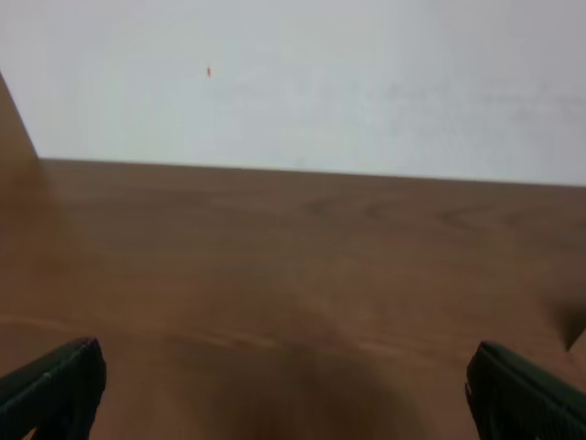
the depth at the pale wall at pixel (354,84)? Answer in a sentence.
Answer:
Relative to the camera, the pale wall at pixel (354,84) sits at a depth of 23.5 inches.
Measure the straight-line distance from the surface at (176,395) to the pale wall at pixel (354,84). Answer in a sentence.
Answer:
As the crow flies, the surface at (176,395) to the pale wall at pixel (354,84) is 18.8 inches.
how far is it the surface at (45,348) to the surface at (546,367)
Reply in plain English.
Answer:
Straight-line distance, the surface at (45,348) to the surface at (546,367): 20.8 inches.
